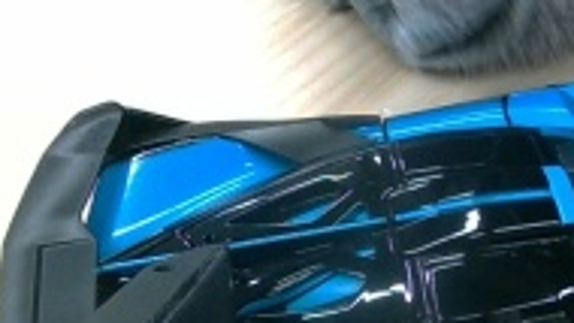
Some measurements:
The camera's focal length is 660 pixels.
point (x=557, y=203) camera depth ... 0.101 m
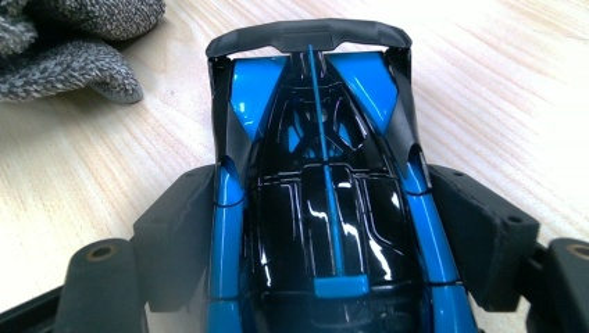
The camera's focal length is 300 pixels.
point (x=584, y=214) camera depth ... 0.107 m
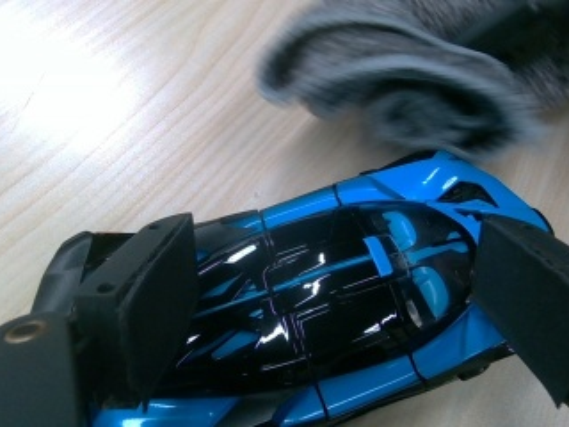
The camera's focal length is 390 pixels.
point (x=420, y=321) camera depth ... 0.097 m
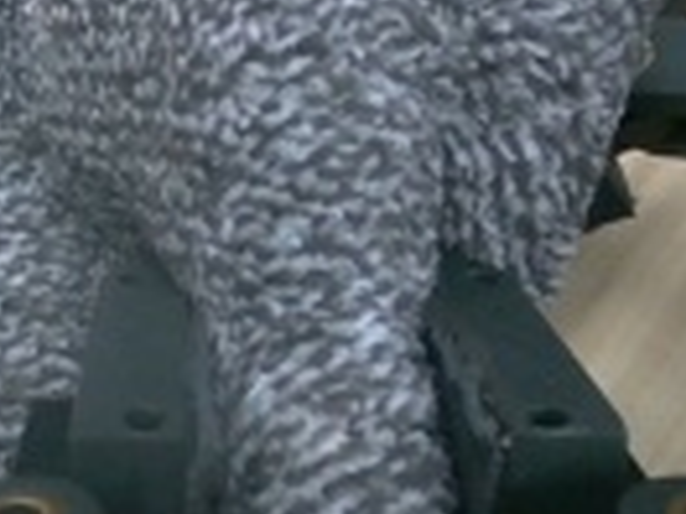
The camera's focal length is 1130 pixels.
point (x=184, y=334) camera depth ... 0.078 m
